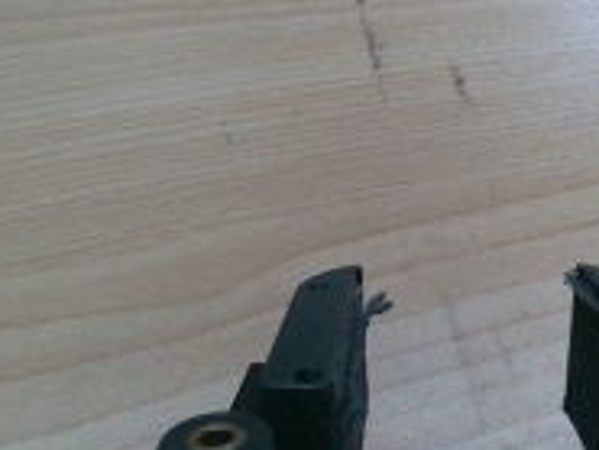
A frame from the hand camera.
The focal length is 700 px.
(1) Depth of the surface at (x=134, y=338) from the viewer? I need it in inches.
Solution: 6.2
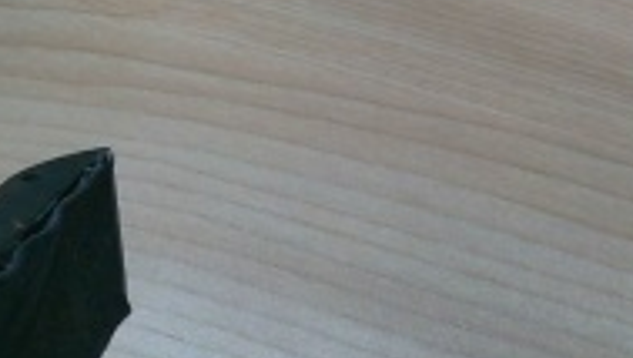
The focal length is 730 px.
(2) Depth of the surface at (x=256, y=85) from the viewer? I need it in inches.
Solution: 7.2
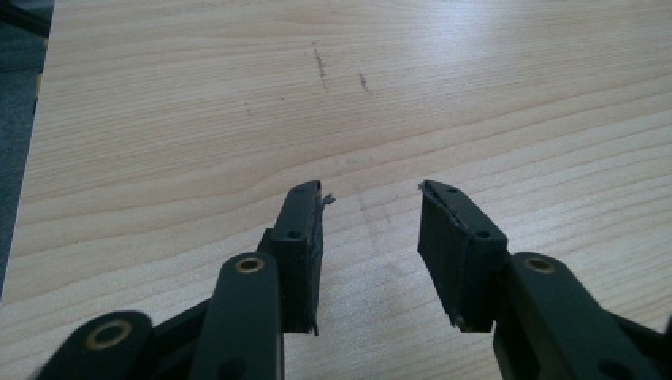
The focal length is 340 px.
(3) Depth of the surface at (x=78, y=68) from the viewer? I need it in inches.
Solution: 7.5
